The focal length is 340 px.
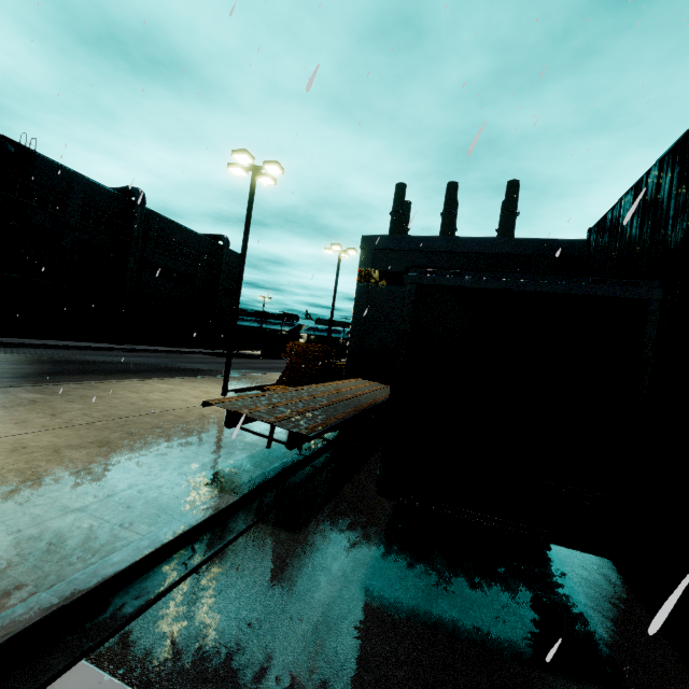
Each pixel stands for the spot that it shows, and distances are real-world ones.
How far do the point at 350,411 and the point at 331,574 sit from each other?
12.1ft

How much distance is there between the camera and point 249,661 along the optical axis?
3.17 meters

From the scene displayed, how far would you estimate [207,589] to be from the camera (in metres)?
3.98

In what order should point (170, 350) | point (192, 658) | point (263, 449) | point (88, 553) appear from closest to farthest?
point (192, 658) < point (88, 553) < point (263, 449) < point (170, 350)

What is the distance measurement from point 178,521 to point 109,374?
16516 mm

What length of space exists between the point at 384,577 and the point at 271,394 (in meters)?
4.45

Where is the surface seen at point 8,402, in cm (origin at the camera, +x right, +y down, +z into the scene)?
(-922, 158, 945)

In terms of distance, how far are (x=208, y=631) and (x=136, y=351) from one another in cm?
3442

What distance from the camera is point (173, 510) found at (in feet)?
16.6

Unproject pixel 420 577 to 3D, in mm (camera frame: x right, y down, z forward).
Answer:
(1039, 3190, 4715)

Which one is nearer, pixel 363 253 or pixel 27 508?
pixel 27 508

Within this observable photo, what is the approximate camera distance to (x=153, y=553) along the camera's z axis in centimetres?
409

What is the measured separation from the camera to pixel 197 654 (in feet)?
10.4

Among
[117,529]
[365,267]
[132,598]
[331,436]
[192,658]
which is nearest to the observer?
[192,658]

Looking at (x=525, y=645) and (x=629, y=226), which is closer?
(x=525, y=645)

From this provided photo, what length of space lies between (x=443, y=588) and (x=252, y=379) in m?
18.4

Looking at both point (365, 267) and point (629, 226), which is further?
point (365, 267)

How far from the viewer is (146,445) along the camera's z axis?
300 inches

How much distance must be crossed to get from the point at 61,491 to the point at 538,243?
24.0 meters

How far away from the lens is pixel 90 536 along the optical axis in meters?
4.23

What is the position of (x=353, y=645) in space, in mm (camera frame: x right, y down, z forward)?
(93, 3049, 3490)

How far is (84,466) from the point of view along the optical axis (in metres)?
6.13

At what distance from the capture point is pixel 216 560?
451 centimetres
